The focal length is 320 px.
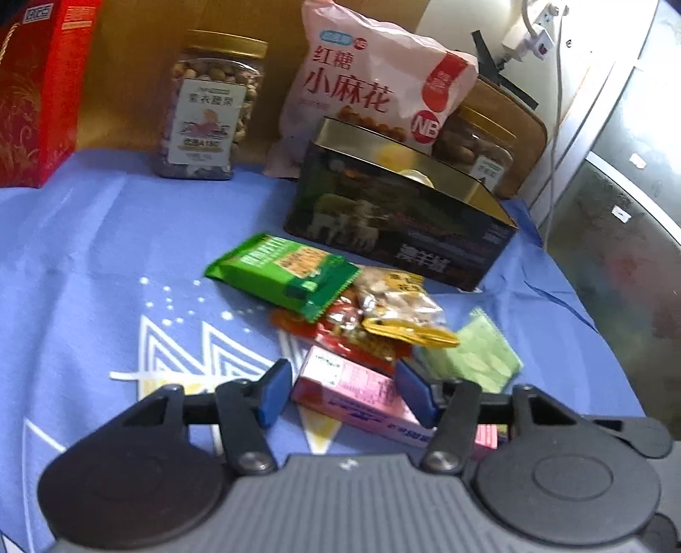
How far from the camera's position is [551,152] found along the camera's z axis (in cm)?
50.1

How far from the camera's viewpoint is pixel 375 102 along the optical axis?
31.1 centimetres

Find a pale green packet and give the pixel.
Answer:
(473, 355)

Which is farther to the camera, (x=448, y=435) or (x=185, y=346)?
(x=185, y=346)

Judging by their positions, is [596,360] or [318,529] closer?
[318,529]

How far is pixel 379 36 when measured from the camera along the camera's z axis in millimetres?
265

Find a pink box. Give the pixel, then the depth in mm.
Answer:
(362, 393), 142 mm

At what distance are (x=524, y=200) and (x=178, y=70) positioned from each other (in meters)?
0.669

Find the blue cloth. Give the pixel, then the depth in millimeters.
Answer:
[106, 264], 160 millimeters

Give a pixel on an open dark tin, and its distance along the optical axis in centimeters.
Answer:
[404,221], 26.4 centimeters

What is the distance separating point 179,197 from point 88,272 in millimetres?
125

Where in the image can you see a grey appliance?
(616, 179)

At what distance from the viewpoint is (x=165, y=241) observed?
0.651 feet

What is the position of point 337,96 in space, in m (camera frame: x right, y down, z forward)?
(-0.013, -0.217, 0.303)

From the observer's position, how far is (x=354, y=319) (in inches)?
7.66

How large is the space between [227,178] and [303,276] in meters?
0.197

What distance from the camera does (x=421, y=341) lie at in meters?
0.185

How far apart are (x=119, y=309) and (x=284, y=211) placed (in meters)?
0.192

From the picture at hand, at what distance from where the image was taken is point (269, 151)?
0.368 meters

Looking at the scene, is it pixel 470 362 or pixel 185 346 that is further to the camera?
pixel 470 362

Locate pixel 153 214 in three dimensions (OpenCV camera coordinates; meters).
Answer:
(-0.158, -0.063, 0.216)

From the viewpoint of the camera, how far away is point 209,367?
5.87 inches

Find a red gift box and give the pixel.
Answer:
[38, 89]
